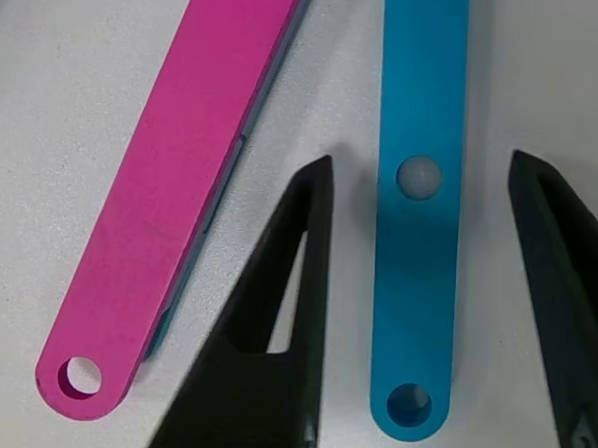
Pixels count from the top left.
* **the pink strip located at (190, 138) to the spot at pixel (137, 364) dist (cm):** 5.0
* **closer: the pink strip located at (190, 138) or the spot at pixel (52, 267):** pink strip located at (190, 138)
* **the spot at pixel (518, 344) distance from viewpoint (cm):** 13.0
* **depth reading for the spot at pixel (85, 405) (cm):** 13.5
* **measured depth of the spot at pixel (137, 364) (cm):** 13.2
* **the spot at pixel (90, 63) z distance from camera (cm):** 13.8
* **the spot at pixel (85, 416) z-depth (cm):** 13.5
